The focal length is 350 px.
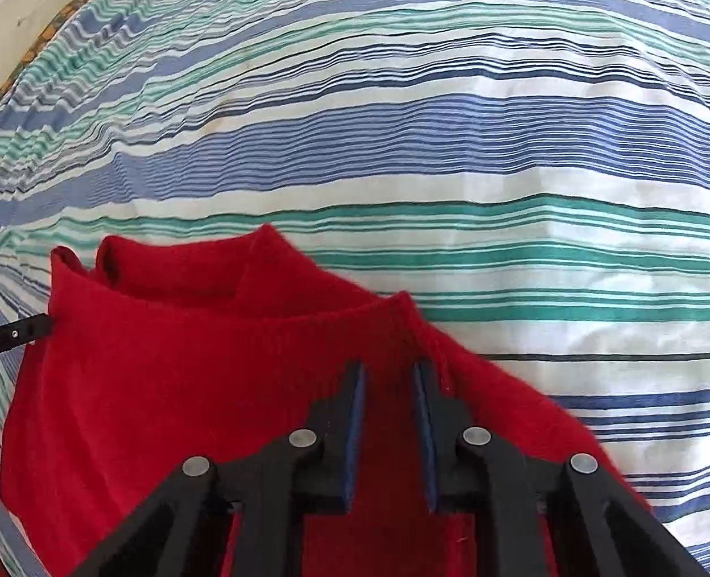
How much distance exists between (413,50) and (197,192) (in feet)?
0.51

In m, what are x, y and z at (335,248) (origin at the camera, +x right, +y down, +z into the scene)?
(-0.008, -0.015, 0.137)

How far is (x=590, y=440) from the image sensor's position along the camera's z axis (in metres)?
0.08

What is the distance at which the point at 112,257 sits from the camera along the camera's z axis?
0.18 metres

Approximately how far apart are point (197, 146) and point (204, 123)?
2.5 centimetres

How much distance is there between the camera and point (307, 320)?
0.397 feet

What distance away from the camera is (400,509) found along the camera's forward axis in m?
0.09

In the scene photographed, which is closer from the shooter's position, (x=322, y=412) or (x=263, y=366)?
(x=322, y=412)

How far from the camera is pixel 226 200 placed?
0.17 metres

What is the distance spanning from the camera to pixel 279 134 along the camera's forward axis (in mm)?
180

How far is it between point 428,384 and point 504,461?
0.114ft

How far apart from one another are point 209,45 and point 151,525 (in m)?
0.43

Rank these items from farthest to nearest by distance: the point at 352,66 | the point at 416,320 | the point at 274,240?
the point at 352,66 > the point at 274,240 > the point at 416,320

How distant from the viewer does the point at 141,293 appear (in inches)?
6.48

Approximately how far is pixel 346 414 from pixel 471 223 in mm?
80

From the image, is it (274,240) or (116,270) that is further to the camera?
(116,270)

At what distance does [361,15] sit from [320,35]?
39 millimetres

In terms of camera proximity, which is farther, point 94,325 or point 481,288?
point 94,325

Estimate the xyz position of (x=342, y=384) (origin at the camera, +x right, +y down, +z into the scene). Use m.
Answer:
(-0.004, 0.027, 0.099)

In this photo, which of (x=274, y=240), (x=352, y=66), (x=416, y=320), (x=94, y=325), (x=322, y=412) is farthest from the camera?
(x=352, y=66)

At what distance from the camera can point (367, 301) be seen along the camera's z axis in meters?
0.12

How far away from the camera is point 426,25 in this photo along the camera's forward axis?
186 mm

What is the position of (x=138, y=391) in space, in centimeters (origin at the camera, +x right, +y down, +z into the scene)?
(-10.1, 4.8, 13.6)
